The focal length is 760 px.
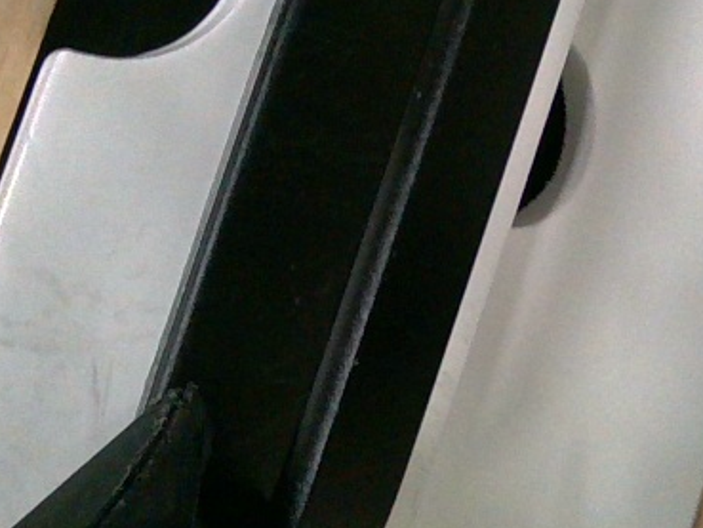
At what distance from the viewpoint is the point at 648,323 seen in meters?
0.174

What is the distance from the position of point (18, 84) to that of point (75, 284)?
0.087 ft

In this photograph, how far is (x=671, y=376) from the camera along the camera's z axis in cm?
18.2

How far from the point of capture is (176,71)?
10.6 centimetres

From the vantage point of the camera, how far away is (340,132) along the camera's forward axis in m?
0.098

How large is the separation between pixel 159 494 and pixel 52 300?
31mm

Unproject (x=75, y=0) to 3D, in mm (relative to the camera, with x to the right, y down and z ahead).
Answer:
(-35, -34, 99)

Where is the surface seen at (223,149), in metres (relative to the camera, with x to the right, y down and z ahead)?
(-0.018, -0.016, 0.109)

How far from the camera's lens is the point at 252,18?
0.356 feet

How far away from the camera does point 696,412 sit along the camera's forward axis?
18.9 centimetres

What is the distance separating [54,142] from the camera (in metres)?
0.100

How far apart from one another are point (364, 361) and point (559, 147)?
77mm

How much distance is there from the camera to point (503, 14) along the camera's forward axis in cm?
10.0

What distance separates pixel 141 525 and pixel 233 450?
17 millimetres

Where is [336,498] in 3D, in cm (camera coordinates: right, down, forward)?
(-0.2, 3.0, 9.9)

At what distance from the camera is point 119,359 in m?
0.108

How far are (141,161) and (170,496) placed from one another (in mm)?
44
